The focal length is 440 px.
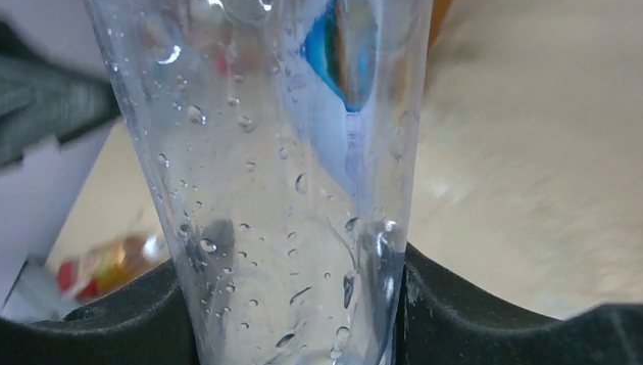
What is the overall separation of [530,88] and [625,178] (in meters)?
0.13

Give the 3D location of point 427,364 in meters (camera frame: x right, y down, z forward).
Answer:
(0.018, 0.031, 0.075)

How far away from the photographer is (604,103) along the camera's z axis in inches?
17.05

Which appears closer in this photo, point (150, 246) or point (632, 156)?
point (632, 156)

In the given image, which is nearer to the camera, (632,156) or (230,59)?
(230,59)

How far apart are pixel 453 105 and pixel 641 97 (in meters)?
0.17

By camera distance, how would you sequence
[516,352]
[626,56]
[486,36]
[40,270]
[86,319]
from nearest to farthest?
[516,352]
[86,319]
[626,56]
[486,36]
[40,270]

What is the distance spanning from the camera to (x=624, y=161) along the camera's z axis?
1.348ft

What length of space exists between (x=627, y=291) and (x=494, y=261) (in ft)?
0.35

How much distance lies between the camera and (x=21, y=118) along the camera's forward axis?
0.21 meters

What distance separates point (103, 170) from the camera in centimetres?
77.7

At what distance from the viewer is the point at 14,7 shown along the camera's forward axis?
2.148 ft

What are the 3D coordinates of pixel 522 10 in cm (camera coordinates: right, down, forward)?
(22.6, -19.4, 50.3)

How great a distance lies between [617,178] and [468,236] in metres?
0.14

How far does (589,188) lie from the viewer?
417mm

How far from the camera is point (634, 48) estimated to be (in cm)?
43.6

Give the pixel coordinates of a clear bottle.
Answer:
(275, 135)

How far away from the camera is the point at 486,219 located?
45.1cm
